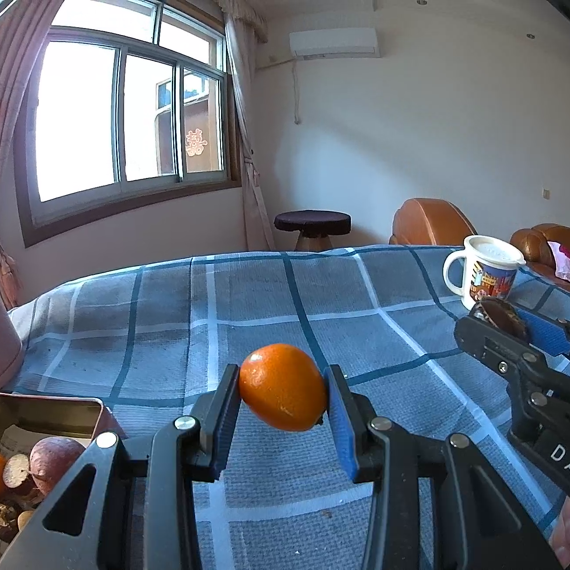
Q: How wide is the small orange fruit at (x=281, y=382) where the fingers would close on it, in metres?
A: Best guess: 0.039 m.
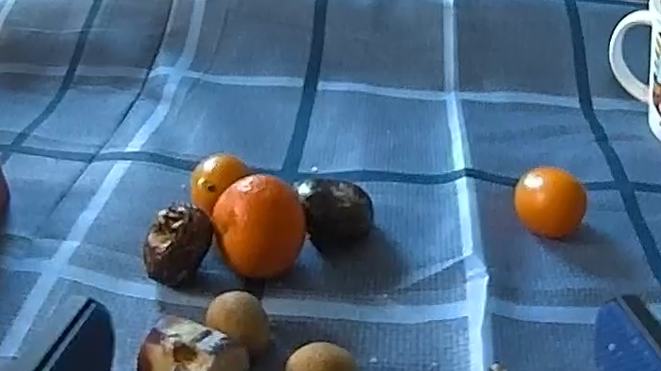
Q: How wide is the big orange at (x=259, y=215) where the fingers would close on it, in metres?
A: Best guess: 0.042 m.
